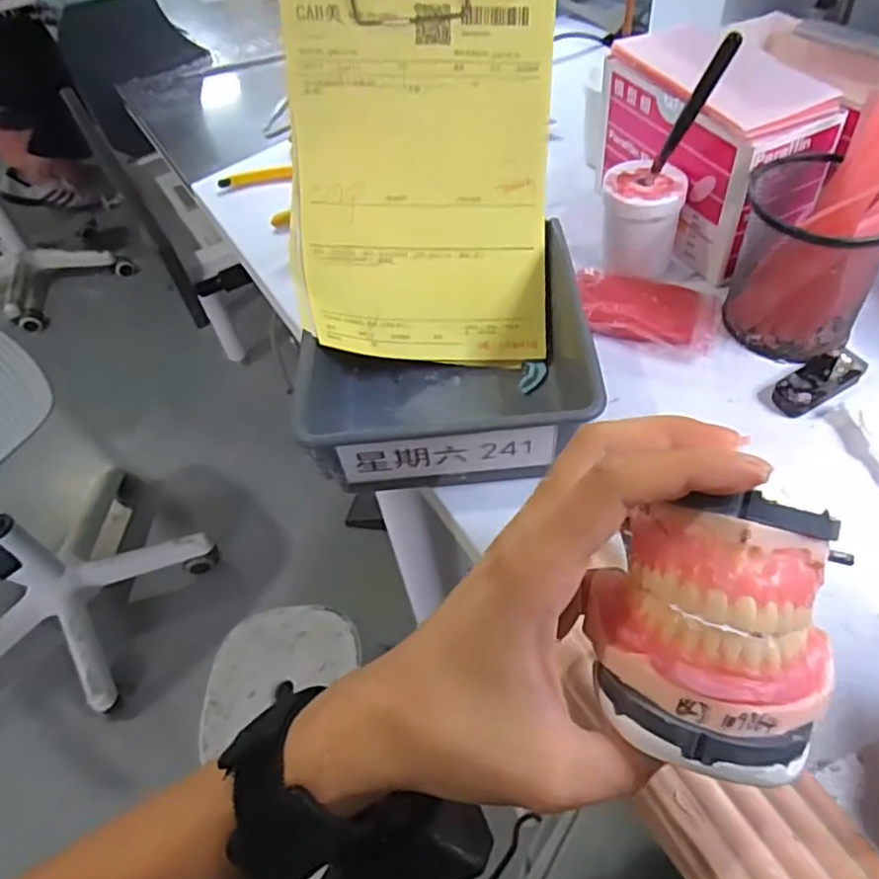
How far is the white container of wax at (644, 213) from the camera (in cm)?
47.0
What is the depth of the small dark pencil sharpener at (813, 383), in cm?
40.8
